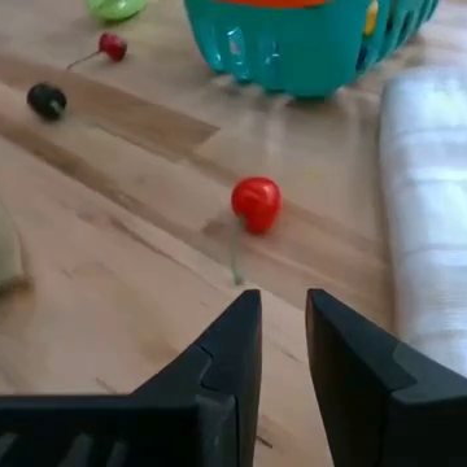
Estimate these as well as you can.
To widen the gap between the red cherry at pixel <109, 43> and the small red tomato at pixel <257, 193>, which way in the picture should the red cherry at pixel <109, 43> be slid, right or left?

left

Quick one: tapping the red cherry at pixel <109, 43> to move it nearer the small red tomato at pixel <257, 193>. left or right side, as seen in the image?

left

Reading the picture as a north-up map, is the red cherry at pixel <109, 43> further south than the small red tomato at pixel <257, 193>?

no

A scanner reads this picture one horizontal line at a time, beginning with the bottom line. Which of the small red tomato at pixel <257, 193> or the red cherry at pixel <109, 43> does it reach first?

the small red tomato

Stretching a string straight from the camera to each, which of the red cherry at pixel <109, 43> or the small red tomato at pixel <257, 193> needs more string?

the red cherry

